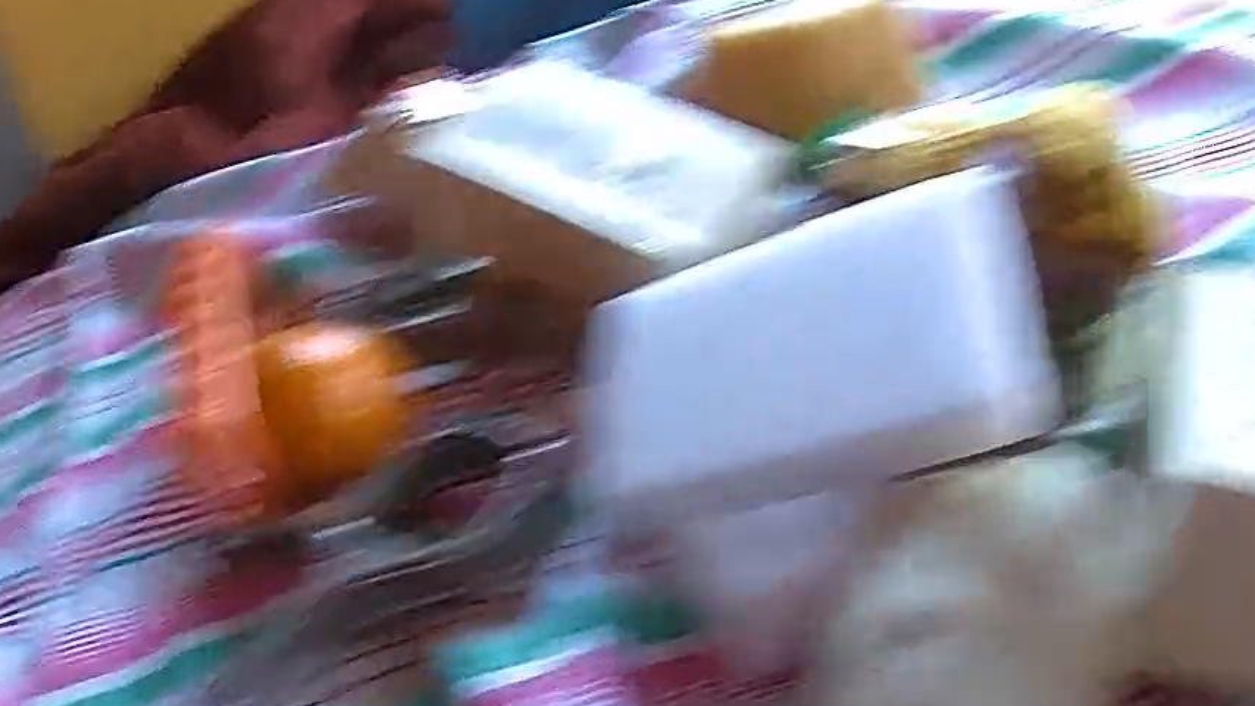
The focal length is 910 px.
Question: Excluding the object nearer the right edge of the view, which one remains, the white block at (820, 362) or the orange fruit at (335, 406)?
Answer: the orange fruit

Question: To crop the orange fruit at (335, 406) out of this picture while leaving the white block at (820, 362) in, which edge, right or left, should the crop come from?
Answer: left

